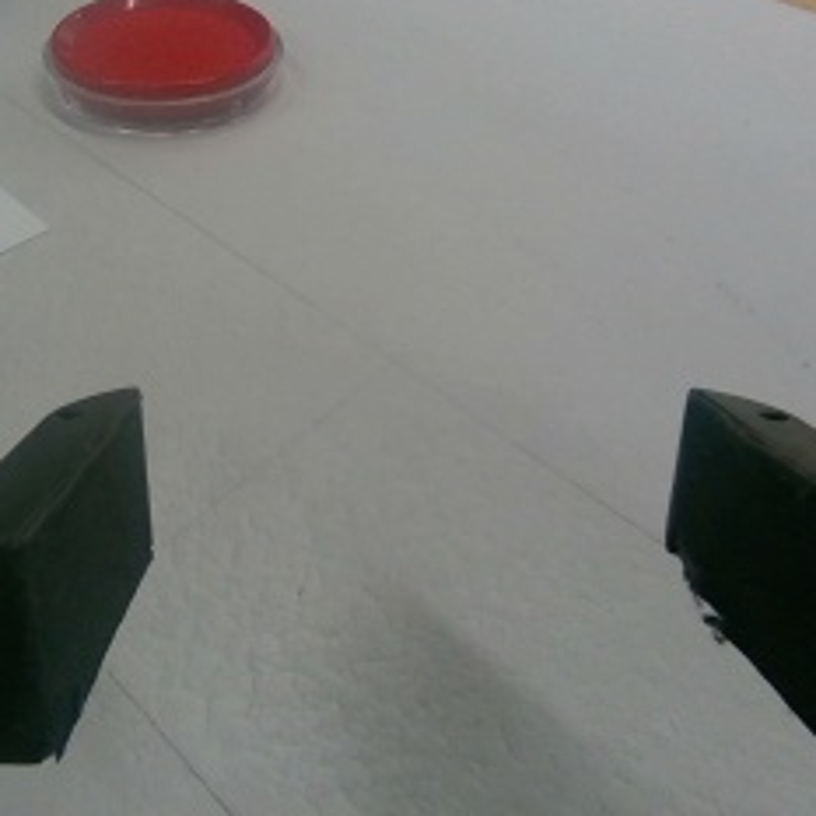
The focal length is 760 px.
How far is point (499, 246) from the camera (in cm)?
21.3
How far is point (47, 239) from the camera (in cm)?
20.6
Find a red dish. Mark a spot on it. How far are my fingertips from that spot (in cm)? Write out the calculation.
Where the fingertips would meet: pixel (402, 439), depth ≈ 11.2 cm
Red dish: pixel (166, 54), depth ≈ 25.5 cm
Forward = object depth − fingertip depth = 25.5 − 11.2 = 14.3 cm
Right of the fingertips ≈ -6.8 cm
Down from the fingertips ≈ -12.1 cm
Straight-line distance = √(forward² + right² + down²) = √(14.3² + (-6.8)² + (-12.1)²) = 19.9 cm
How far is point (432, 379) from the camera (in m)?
0.18
